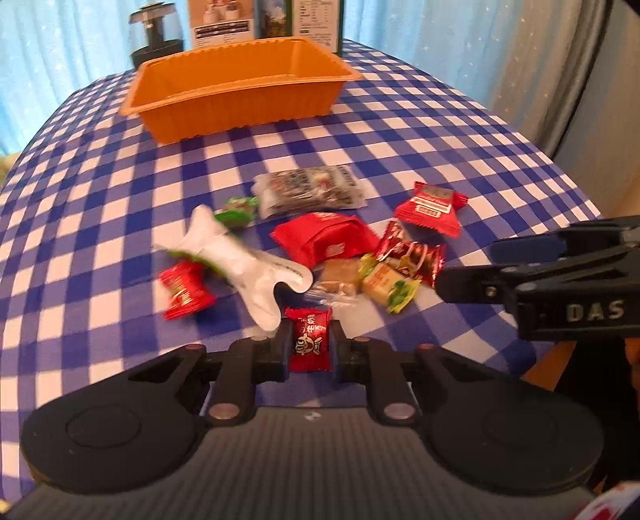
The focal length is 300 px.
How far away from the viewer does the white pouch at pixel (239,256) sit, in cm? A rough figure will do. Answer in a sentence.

The image puts the white pouch at pixel (239,256) at a depth of 18 cm.

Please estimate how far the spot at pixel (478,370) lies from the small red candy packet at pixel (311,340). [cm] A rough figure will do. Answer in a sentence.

In the real scene, the spot at pixel (478,370) and the small red candy packet at pixel (311,340) are separated by 8 cm, point to point.

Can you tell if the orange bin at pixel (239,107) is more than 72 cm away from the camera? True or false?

false

